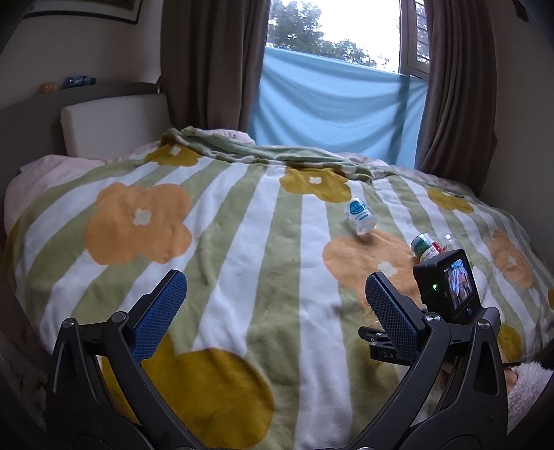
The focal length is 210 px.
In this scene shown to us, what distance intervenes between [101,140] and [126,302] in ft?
2.221

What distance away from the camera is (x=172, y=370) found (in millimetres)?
180

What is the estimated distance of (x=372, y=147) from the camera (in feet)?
3.946

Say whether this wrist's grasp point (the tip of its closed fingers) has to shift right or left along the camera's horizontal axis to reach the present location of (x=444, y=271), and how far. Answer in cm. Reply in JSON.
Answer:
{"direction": "right", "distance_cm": 14.6}

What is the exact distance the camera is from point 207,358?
205mm

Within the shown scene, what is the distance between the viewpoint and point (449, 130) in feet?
2.863

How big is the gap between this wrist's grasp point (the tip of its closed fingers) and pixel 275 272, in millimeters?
248

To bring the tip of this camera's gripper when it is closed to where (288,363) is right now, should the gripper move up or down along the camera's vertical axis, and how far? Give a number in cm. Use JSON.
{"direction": "down", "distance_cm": 15.4}

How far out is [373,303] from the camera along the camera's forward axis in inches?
3.87

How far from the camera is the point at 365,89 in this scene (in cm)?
104.0

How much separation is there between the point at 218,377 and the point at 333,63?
1.391 m

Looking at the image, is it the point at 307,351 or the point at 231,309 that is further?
the point at 231,309

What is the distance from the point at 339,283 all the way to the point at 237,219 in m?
0.273

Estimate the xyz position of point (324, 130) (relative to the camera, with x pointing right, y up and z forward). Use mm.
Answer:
(287, 492, 1191)

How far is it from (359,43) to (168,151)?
48.59 inches

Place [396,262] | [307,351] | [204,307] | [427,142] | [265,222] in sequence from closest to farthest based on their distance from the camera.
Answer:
[307,351]
[204,307]
[396,262]
[265,222]
[427,142]

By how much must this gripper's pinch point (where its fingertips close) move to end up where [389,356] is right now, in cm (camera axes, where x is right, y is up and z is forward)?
(11.4, -11.1, 2.7)

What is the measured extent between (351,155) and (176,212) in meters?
0.883

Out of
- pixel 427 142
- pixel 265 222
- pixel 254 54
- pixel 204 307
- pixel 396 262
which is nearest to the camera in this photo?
pixel 204 307

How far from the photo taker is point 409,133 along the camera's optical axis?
112.4 centimetres

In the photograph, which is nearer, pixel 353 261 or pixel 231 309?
pixel 231 309

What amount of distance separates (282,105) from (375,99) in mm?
571

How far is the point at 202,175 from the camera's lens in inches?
24.69

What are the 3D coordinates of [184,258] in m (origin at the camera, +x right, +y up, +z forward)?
(-0.173, -0.086, 0.366)

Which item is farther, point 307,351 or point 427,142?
point 427,142

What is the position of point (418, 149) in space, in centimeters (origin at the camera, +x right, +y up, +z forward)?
(88.3, 39.6, 107.8)

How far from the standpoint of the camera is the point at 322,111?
1142 mm
